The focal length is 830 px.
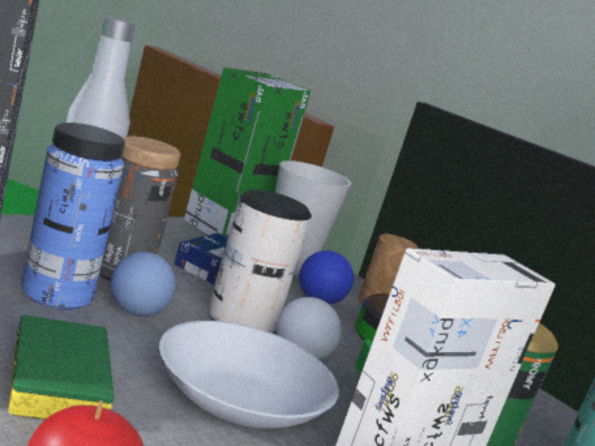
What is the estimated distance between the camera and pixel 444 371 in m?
0.509

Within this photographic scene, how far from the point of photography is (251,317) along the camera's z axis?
0.731 m

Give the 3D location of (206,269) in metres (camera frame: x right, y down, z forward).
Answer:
(-0.092, 0.047, 0.837)

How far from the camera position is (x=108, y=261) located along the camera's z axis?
75.7 cm

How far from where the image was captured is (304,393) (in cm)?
64.7

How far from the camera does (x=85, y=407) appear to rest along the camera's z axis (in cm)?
44.5

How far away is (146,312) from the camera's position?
69.8 cm

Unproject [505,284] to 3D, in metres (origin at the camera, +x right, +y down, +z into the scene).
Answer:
(0.122, 0.037, 0.506)

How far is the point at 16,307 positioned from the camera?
0.663 meters

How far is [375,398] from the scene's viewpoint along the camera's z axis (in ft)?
1.724

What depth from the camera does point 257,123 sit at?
922mm
